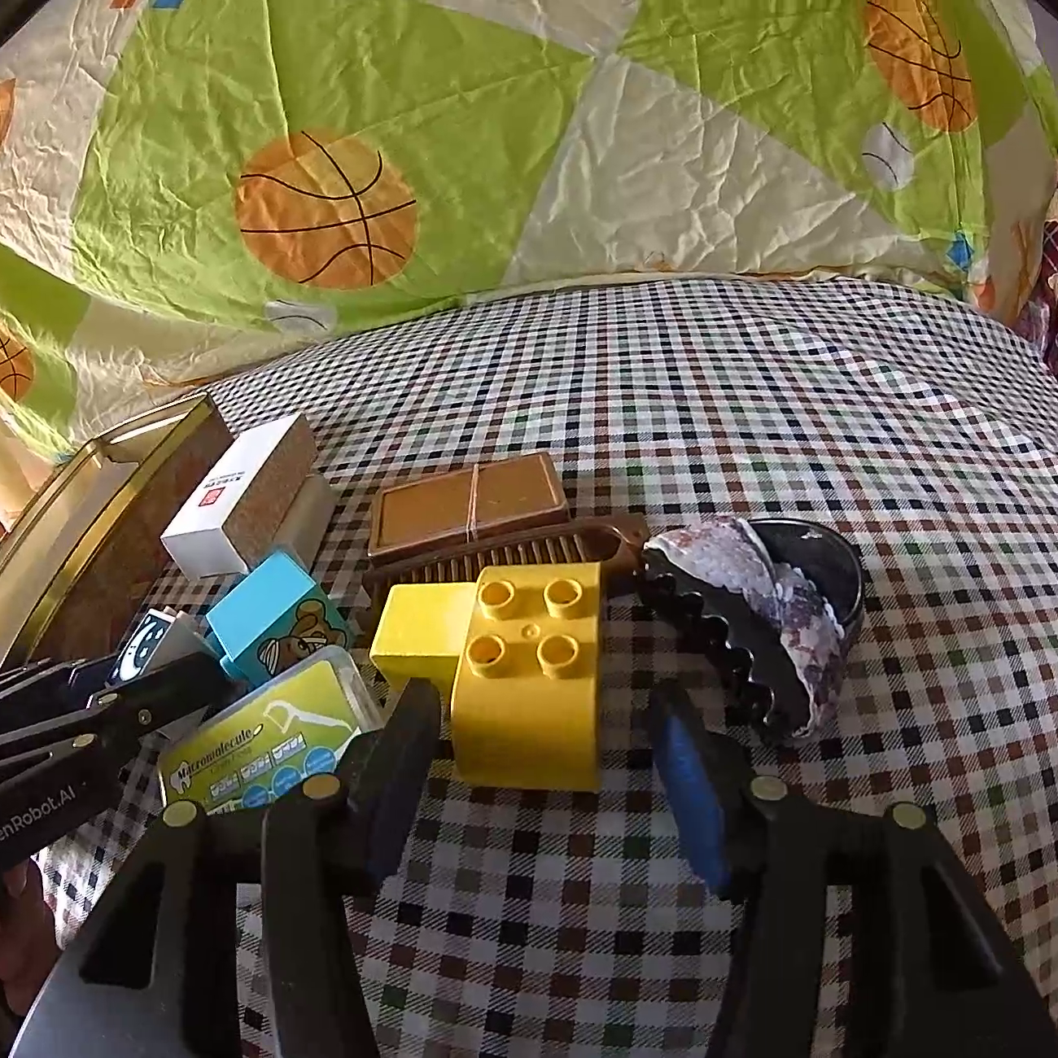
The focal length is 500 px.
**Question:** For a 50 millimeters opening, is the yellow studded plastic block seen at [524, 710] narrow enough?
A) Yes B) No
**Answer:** A

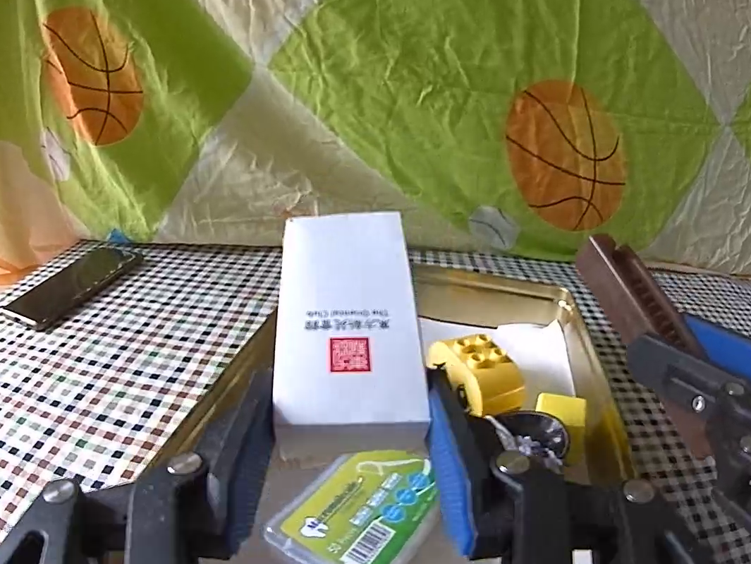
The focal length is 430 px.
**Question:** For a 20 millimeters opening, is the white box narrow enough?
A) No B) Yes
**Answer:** A

